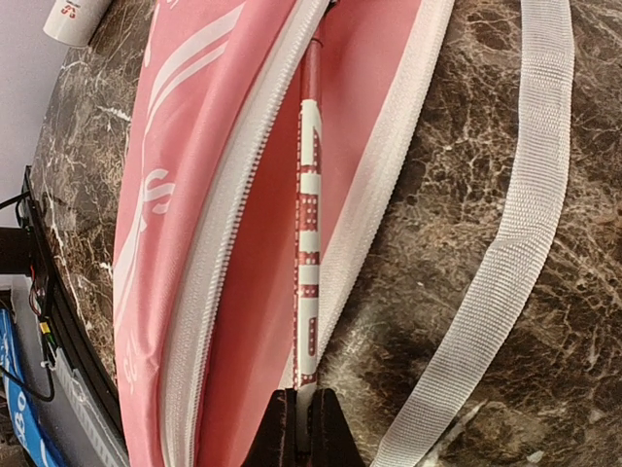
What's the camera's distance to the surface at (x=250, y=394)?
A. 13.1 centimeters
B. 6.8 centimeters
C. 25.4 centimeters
A
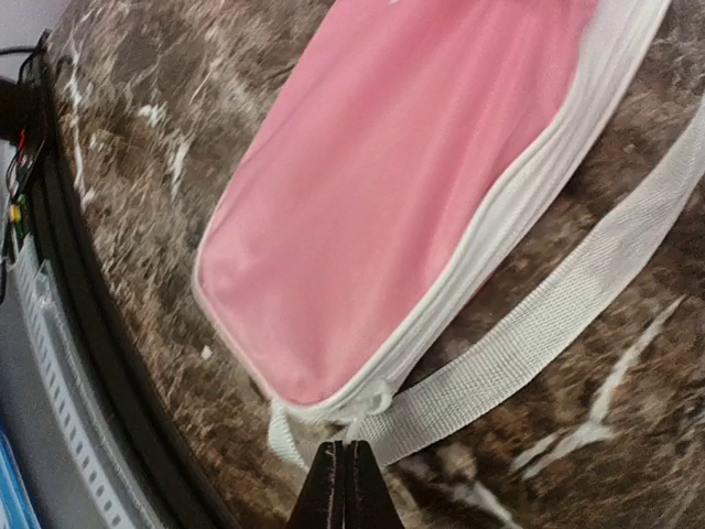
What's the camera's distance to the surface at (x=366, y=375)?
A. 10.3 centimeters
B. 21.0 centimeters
A
